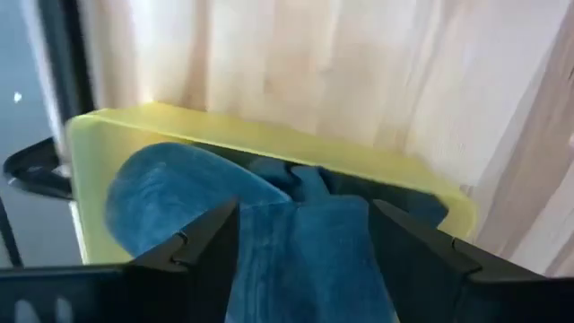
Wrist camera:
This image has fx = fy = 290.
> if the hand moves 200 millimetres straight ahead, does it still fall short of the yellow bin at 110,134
no
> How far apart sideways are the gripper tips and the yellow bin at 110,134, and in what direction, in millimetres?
133 millimetres left, approximately.
